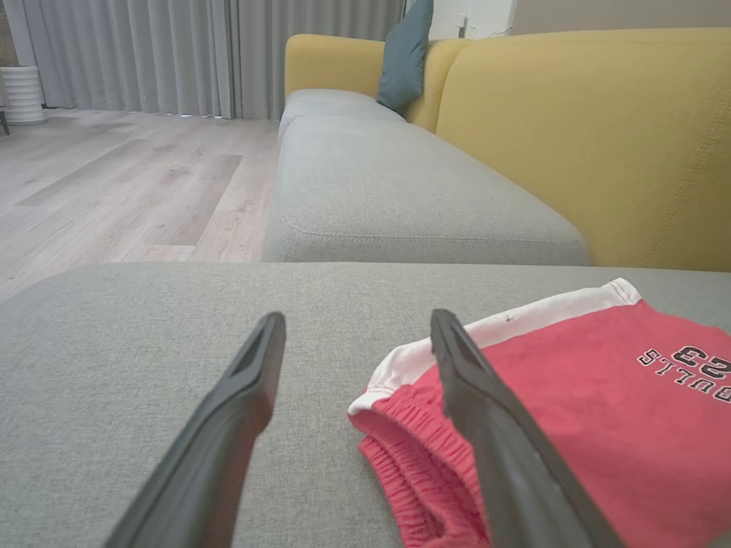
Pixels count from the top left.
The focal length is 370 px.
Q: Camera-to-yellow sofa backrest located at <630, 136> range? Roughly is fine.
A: 25 inches
